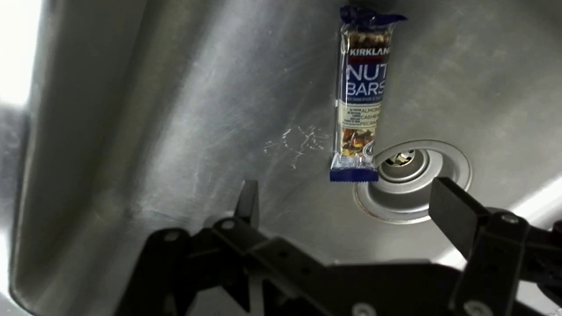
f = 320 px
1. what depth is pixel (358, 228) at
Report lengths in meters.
0.370 meters
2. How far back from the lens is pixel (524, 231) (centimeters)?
10.3 centimeters
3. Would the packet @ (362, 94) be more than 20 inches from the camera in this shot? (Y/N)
N
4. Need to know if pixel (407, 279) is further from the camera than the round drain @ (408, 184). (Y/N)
N
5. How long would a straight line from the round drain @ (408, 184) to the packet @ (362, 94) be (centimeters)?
16.0 centimeters
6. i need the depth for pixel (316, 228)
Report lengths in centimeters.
36.6 centimeters
